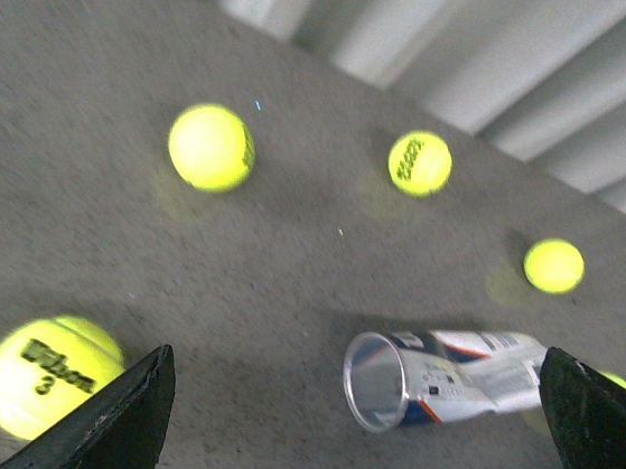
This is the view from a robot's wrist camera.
Along the gripper's forward direction, how far do the fingertips have left to the can at (447, 378), in mm?
Answer: About 188 millimetres along the axis.
Tell me whether the can at (447, 378) is left or right of the end effector.
Answer: I'd say right.
